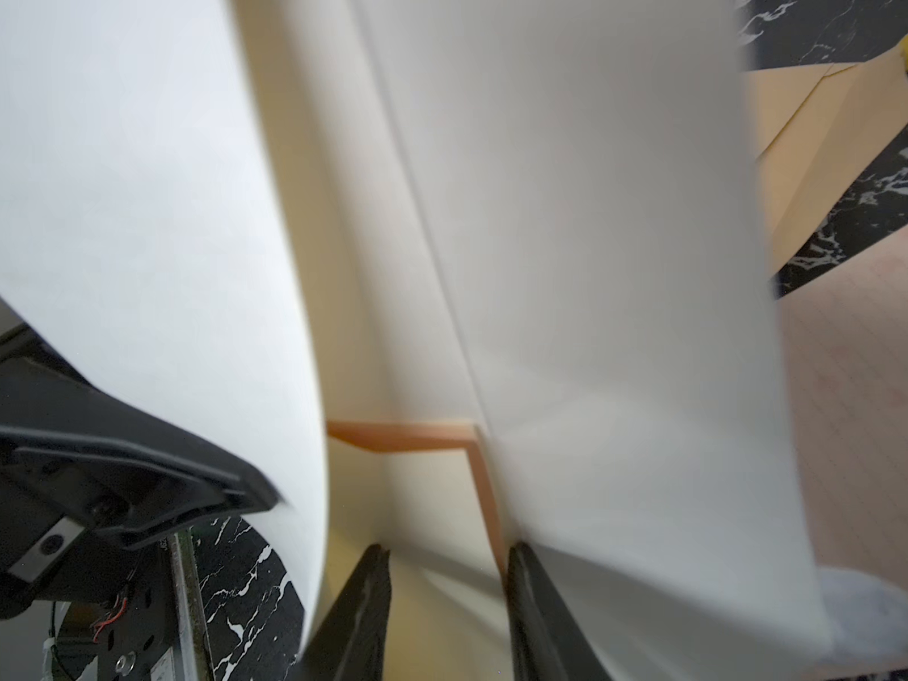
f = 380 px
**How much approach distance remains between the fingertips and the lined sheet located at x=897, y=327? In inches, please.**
4.1 in

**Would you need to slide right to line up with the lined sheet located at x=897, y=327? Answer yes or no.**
yes

